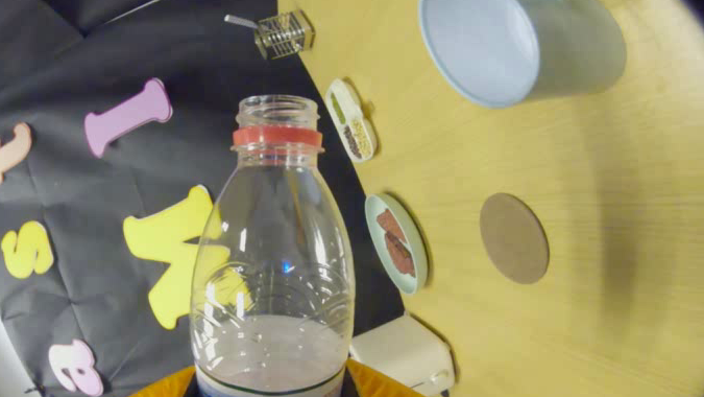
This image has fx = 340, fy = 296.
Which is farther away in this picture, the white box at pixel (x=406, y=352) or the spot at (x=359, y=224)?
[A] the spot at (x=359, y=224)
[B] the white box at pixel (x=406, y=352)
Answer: [A] the spot at (x=359, y=224)
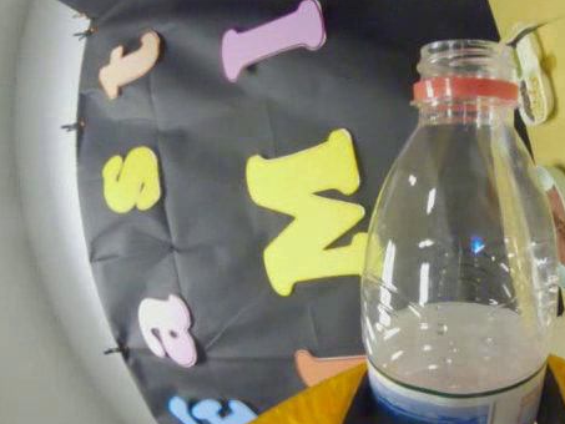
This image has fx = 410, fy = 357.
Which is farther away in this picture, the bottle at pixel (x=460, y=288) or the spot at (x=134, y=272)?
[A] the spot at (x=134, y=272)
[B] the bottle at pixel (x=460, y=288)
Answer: [A] the spot at (x=134, y=272)
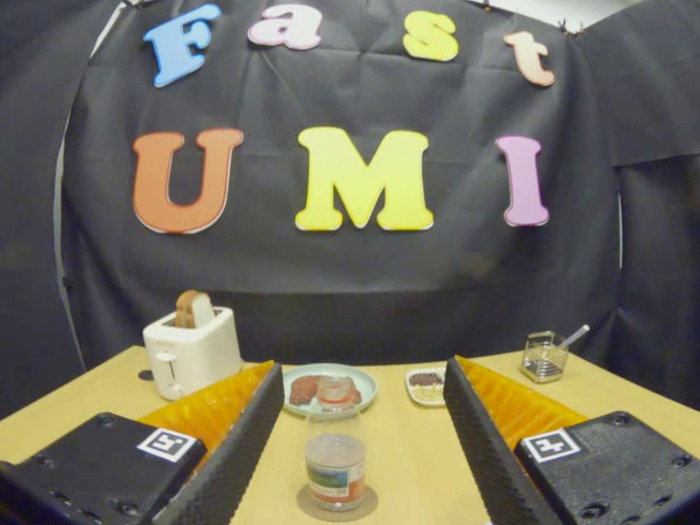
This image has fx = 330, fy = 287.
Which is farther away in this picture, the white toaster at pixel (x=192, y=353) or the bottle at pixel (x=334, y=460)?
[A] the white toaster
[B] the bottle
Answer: [A] the white toaster
